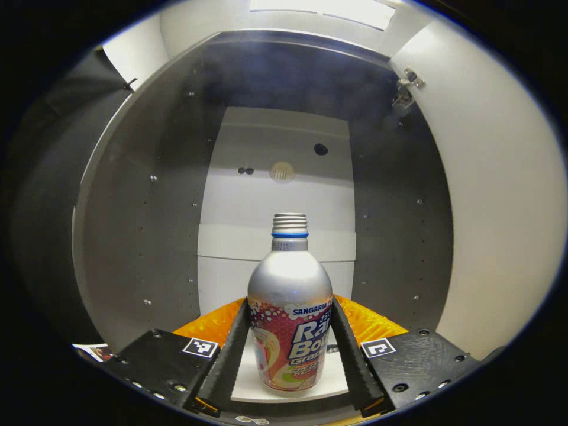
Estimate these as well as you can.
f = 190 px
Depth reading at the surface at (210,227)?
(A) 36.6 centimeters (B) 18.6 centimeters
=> (A) 36.6 centimeters
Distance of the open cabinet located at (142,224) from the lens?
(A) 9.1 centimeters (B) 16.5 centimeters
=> (B) 16.5 centimeters
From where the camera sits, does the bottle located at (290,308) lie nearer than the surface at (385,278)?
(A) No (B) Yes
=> (B) Yes
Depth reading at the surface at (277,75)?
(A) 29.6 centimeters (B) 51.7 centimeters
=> (A) 29.6 centimeters
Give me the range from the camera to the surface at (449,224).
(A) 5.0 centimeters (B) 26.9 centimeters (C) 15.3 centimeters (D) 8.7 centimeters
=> (C) 15.3 centimeters
